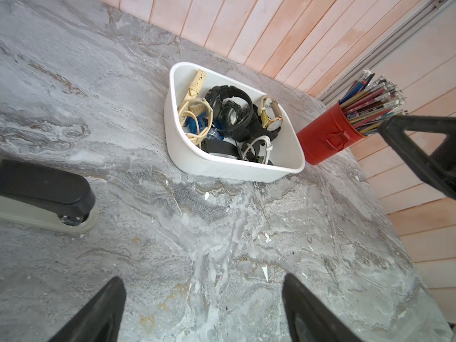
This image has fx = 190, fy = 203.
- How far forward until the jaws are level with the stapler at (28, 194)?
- 2.2 inches.
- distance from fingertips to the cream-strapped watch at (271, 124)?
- 11.6 inches.
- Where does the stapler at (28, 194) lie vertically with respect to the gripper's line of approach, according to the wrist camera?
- 0.6 inches up.
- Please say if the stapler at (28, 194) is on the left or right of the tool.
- Left.
